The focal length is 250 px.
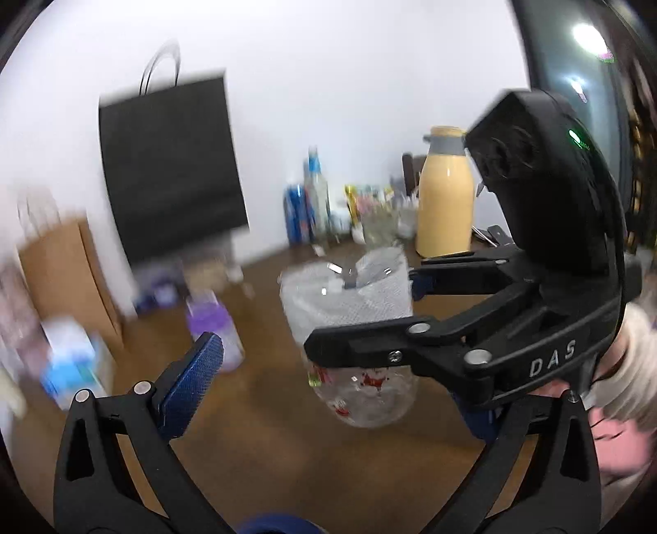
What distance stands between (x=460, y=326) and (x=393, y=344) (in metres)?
0.025

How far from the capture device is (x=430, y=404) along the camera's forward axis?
0.243 meters

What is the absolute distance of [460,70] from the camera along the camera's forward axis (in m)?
0.946

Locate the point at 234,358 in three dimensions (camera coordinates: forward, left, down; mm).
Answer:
(320, 130, 136)

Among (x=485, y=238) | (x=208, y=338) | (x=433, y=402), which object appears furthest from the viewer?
(x=485, y=238)

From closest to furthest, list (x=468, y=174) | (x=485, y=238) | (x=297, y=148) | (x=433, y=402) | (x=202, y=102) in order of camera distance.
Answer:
(x=433, y=402) < (x=202, y=102) < (x=468, y=174) < (x=485, y=238) < (x=297, y=148)

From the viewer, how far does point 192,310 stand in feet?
0.959

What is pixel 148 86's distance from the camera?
0.343 metres

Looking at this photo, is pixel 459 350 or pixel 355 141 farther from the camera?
pixel 355 141

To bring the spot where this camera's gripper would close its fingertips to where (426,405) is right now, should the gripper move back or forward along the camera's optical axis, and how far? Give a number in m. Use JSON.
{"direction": "forward", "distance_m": 0.113}

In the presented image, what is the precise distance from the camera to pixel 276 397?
0.277m

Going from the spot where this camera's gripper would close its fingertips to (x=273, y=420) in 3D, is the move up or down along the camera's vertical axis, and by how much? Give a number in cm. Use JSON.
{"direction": "down", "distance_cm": 14.9}

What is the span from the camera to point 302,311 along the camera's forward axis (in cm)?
10.2

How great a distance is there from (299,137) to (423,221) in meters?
0.415

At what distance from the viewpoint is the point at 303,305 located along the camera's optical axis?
103 millimetres

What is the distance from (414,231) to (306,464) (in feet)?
2.134

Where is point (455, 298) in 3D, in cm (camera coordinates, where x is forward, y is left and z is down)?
(42.5, -23.9, 6.8)

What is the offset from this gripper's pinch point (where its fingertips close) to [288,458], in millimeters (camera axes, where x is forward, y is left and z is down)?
(70, 40, 168)

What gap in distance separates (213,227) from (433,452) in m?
0.486

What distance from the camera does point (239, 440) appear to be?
0.714ft

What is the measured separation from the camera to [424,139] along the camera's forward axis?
51.6 centimetres

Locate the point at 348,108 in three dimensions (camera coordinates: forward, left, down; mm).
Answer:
(752, -74, -522)

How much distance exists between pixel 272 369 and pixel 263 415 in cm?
7.7

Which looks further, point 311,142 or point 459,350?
point 311,142

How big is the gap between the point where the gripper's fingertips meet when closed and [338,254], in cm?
51.9

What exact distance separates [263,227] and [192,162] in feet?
1.027

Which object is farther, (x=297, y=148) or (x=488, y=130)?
(x=297, y=148)
